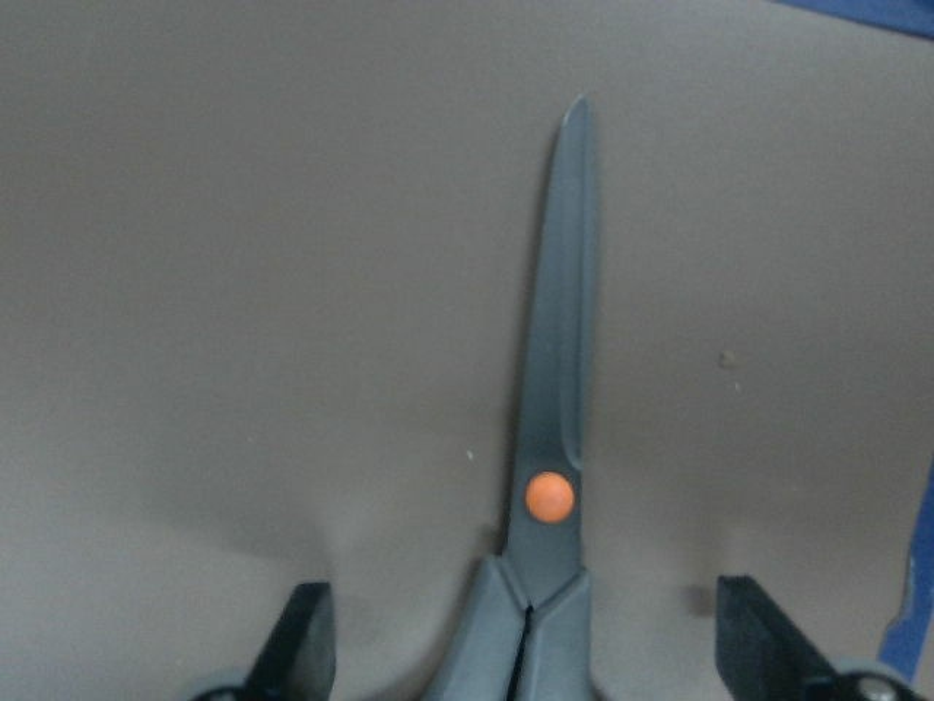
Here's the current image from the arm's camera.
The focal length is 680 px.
<question>Tell me the distance from the viewpoint to the scissors located at <553, 422>.</question>
<answer>14 cm</answer>
<question>To aim at the scissors located at <553, 422>, where should the TCP go, across and up or down?</question>
<answer>Right 1 cm, up 4 cm</answer>
